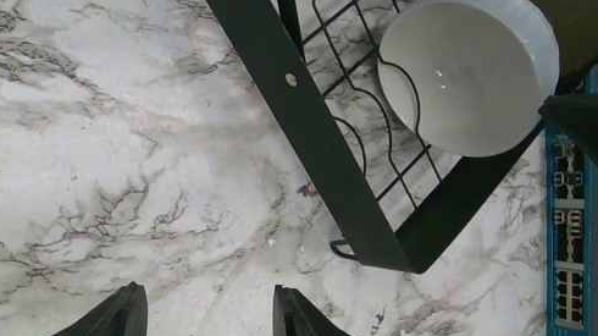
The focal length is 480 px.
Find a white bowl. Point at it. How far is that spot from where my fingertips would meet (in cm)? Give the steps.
Where the fingertips would meet: pixel (209, 298), depth ≈ 14.9 cm
White bowl: pixel (475, 45), depth ≈ 29.2 cm
Forward = object depth - fingertip depth = 29.2 - 14.9 = 14.3 cm
Right of the fingertips ≈ 15.7 cm
Down from the fingertips ≈ -13.7 cm
Total distance = sqrt(forward^2 + right^2 + down^2) = sqrt(14.3^2 + 15.7^2 + (-13.7)^2) = 25.3 cm
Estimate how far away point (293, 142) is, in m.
0.317
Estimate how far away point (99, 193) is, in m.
0.285
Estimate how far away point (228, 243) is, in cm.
33.0
